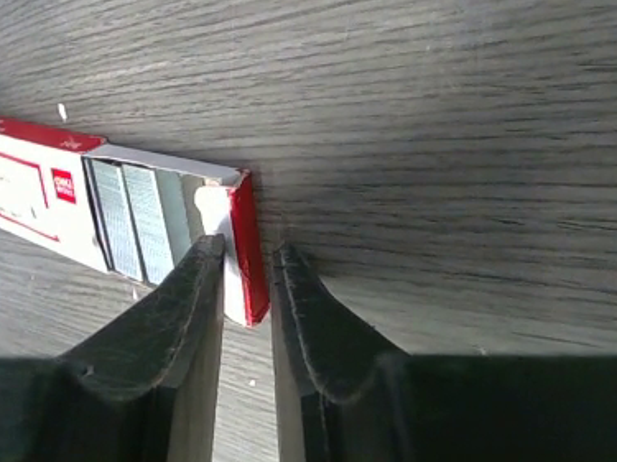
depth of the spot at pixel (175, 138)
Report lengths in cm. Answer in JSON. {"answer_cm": 15.9}
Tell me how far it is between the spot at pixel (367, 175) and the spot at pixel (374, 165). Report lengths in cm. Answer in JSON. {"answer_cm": 0.3}
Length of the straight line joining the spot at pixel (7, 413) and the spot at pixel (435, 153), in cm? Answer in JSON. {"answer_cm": 9.5}
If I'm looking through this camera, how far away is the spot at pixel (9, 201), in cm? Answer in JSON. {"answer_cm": 20.2}
